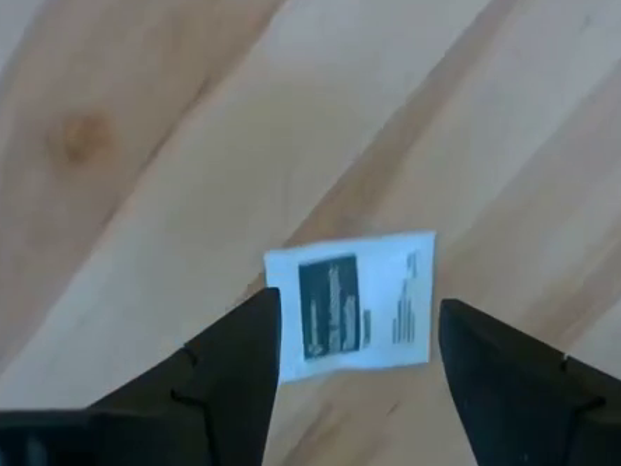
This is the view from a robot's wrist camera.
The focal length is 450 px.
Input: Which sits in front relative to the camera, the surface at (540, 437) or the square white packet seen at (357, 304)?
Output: surface at (540, 437)
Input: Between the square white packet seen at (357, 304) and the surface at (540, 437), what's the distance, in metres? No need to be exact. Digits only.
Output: 0.09
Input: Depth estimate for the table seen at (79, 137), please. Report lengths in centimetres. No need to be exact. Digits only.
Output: 12
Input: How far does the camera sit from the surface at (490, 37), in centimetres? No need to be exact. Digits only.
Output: 13
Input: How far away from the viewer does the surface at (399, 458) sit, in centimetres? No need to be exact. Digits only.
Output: 19
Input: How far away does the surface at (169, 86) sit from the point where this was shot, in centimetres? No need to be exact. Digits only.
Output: 12
